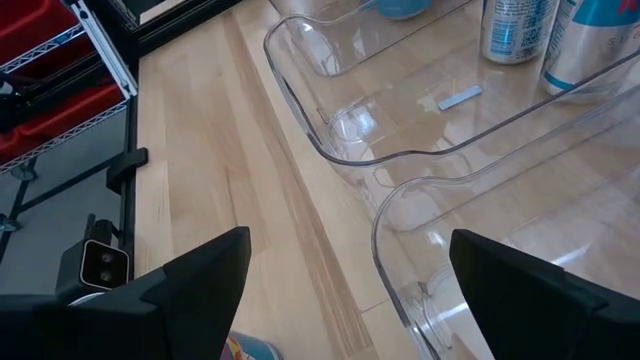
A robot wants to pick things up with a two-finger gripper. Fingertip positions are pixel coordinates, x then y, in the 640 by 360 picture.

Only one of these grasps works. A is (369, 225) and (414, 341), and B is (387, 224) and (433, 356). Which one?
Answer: A

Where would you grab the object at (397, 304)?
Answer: [[363, 276], [400, 265]]

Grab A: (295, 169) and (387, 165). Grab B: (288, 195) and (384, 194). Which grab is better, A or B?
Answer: A

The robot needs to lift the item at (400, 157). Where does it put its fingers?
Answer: [[296, 171], [386, 147]]

